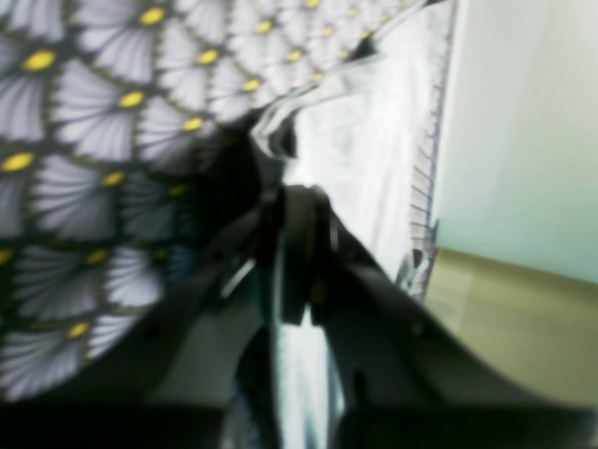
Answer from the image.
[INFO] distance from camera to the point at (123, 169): 0.121 meters
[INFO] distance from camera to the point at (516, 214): 0.727 meters
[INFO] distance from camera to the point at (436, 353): 0.062 meters
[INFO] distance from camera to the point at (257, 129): 0.171 meters
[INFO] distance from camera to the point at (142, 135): 0.124 meters
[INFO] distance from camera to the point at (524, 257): 0.804 meters
